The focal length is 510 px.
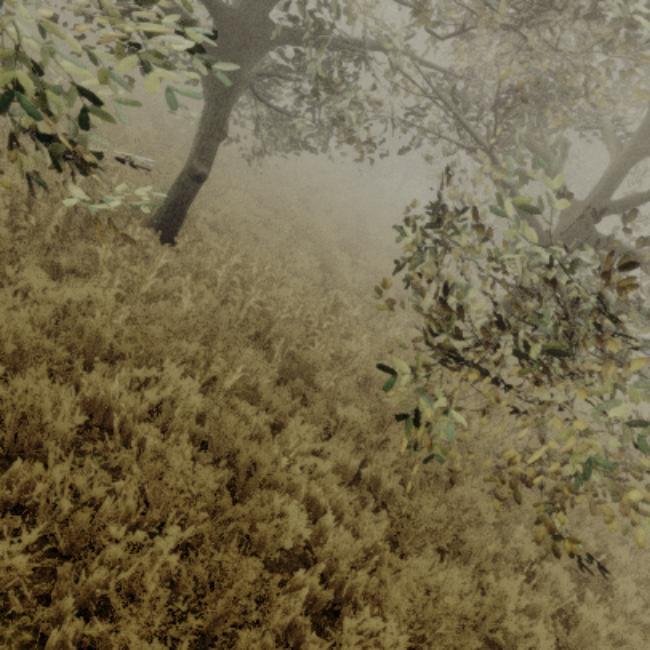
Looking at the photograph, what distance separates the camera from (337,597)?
4.25 metres

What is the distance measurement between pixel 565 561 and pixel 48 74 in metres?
16.3

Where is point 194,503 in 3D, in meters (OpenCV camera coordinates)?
(-1.02, 1.44, 4.17)

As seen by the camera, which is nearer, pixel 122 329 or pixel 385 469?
pixel 122 329

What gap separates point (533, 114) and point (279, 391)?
19.2 feet

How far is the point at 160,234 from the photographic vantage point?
8390 mm

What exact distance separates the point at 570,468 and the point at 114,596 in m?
3.52

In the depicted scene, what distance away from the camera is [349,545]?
427 cm

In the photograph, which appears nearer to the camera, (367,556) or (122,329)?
(367,556)

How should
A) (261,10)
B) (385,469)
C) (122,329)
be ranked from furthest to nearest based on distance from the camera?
(261,10)
(385,469)
(122,329)

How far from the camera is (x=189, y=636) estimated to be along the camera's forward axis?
3295mm

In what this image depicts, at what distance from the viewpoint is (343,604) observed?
166 inches

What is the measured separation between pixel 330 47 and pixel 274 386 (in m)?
4.86

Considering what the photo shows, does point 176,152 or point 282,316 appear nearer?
point 282,316

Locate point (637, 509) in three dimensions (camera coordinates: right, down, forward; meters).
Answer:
(2.46, 1.46, 3.69)

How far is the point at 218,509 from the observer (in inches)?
176

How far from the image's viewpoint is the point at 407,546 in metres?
4.91

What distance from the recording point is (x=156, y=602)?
10.5ft

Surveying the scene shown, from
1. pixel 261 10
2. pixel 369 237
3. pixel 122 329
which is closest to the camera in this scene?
pixel 122 329

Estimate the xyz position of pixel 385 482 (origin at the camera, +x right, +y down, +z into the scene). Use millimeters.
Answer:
(693, 1772, 5587)

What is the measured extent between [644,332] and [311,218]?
35.0 ft

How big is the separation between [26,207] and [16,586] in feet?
14.6

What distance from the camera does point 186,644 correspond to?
310 centimetres
